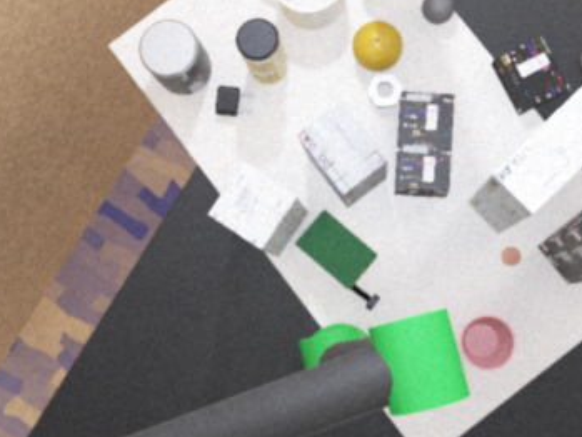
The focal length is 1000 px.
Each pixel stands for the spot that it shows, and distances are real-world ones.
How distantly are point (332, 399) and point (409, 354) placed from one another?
74 mm

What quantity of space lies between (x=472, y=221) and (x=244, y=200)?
0.331 m

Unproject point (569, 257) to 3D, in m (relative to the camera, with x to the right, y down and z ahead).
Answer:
(0.318, 0.045, 1.136)

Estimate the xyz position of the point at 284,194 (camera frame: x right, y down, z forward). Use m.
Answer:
(-0.007, -0.027, 1.108)

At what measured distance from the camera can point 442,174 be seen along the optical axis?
3.974ft

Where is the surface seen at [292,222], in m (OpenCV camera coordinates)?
(0.002, 0.005, 1.212)

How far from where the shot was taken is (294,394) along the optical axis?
832 mm

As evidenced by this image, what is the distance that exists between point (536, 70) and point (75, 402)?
0.725m

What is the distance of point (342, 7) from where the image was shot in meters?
1.306

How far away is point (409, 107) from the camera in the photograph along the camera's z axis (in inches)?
48.10

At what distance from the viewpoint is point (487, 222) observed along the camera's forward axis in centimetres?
126.9

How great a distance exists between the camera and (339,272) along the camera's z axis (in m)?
1.249

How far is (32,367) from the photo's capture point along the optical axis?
7.322 ft

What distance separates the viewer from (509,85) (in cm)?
126.4

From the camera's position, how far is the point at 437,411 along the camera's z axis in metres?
1.262
